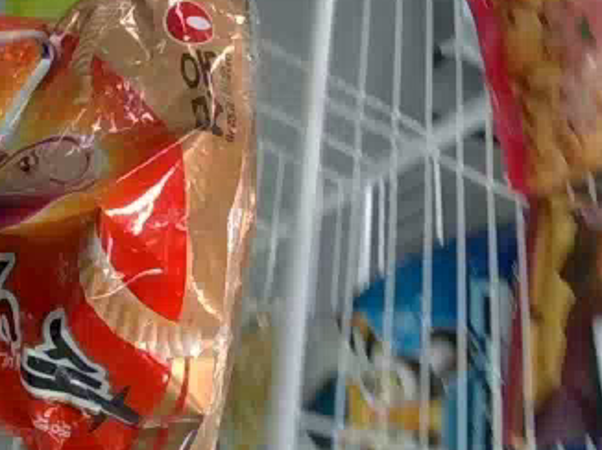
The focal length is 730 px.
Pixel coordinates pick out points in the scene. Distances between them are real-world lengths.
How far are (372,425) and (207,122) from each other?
34.3cm

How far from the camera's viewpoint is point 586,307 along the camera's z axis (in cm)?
38.0

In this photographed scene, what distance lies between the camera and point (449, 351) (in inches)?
18.78

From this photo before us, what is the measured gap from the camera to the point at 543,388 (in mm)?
380

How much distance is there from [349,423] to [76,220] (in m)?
0.362

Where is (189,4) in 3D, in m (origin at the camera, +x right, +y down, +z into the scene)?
(-0.031, -0.061, 0.197)

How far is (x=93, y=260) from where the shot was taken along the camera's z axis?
0.165 meters

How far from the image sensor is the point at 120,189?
0.169m

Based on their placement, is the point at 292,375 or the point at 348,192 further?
the point at 348,192

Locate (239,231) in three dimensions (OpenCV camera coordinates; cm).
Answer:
(-1.6, 0.2, 18.6)

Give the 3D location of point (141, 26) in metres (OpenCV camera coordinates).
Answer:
(-0.043, -0.054, 0.193)

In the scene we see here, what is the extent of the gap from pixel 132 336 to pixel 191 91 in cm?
6.6

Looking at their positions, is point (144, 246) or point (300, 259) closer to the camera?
point (144, 246)

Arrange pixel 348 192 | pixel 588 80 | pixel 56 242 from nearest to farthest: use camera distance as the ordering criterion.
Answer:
pixel 56 242, pixel 588 80, pixel 348 192

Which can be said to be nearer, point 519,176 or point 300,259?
point 300,259

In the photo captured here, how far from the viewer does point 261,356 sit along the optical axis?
0.566 m

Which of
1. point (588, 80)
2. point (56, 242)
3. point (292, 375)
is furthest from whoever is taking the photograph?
point (588, 80)

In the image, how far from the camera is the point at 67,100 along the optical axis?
19.3 cm

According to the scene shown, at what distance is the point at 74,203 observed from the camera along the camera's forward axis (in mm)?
168

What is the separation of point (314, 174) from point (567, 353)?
15.7cm

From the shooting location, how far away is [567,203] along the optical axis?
0.421m

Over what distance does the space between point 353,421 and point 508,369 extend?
129mm

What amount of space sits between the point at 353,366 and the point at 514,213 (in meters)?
0.147
